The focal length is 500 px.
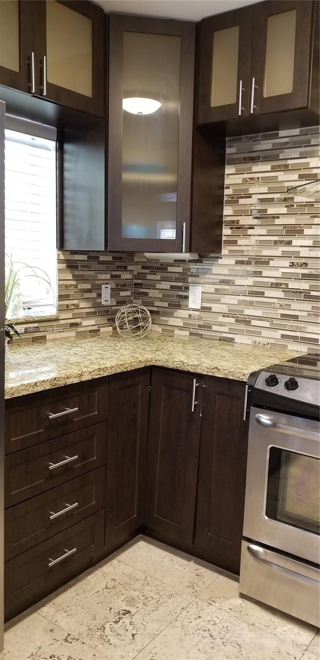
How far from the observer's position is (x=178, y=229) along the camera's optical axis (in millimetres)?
2396

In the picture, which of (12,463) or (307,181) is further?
(307,181)

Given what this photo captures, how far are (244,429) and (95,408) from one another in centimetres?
60

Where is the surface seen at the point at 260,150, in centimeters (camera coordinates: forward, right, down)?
(246, 50, -89)

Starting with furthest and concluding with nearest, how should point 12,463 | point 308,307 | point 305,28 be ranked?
point 308,307
point 305,28
point 12,463

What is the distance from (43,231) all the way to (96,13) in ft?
3.23

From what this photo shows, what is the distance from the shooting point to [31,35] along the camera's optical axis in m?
1.90

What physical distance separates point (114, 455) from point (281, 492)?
0.71m

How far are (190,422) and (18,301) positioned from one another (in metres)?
0.98

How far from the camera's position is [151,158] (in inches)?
92.9

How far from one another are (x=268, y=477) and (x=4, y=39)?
1.89 m

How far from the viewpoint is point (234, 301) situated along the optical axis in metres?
2.61

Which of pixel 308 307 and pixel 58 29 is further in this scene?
pixel 308 307

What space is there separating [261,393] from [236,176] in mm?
1229

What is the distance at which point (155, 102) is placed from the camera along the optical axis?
2.32 meters

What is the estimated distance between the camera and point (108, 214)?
2.32m

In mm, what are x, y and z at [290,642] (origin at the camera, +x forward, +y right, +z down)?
(1773, 463, 1114)

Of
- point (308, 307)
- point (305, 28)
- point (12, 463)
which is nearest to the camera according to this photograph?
point (12, 463)

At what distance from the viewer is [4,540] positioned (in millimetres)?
1694

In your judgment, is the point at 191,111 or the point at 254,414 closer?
the point at 254,414

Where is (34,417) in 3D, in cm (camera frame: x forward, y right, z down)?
(174, -44, 30)

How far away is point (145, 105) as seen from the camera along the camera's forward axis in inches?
91.3

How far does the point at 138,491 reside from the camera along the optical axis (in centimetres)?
231
